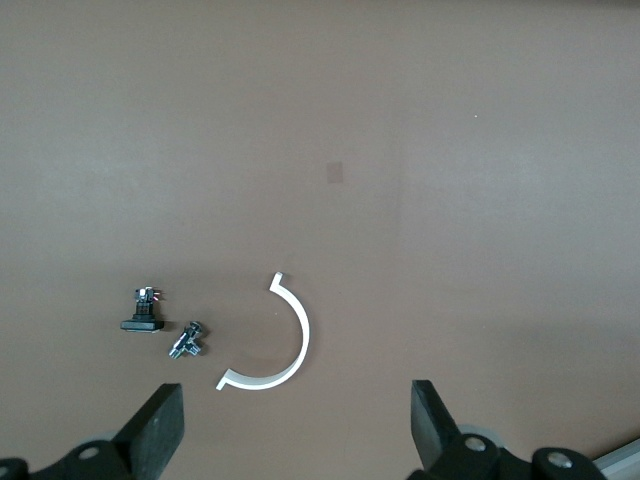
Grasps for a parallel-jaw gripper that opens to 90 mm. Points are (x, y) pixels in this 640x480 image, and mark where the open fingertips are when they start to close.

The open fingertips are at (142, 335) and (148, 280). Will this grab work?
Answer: Yes

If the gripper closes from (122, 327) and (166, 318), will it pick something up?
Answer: Yes

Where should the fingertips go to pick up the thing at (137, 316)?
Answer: [[136, 283], [154, 337]]

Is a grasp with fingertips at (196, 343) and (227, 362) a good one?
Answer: No

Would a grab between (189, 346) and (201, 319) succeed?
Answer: No

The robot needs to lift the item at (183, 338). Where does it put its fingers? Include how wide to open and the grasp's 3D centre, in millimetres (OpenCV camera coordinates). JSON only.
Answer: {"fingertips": [[175, 333], [206, 354]], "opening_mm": 56, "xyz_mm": [-198, 149, 579]}

